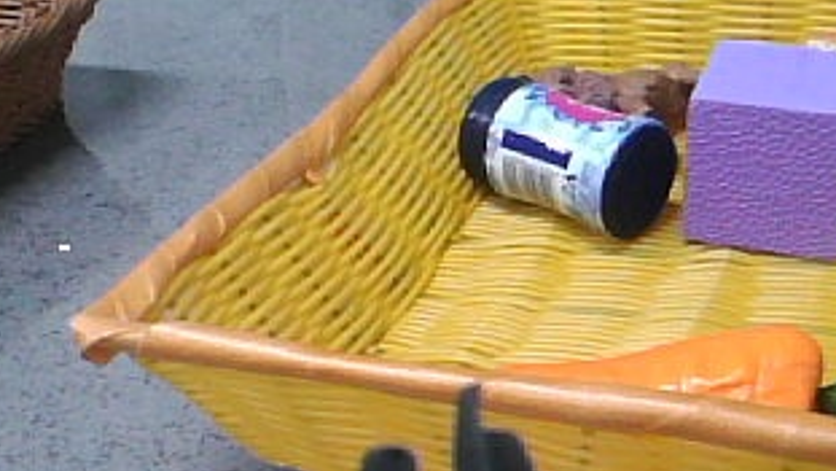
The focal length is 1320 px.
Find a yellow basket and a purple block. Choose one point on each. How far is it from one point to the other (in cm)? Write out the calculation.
Yellow basket: pixel (326, 308), depth ≈ 44.1 cm
Purple block: pixel (772, 111), depth ≈ 47.0 cm
Gap in the image plane ≈ 17.0 cm
Depth gap = 47.0 - 44.1 = 2.9 cm
Straight-line distance = √(gap in the image plane² + depth gap²) = √(17.0² + 2.9²) = 17.2 cm
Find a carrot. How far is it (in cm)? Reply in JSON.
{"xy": [762, 361], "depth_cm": 35.7}
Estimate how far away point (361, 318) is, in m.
0.454
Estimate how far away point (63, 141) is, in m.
0.653
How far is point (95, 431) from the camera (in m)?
0.437
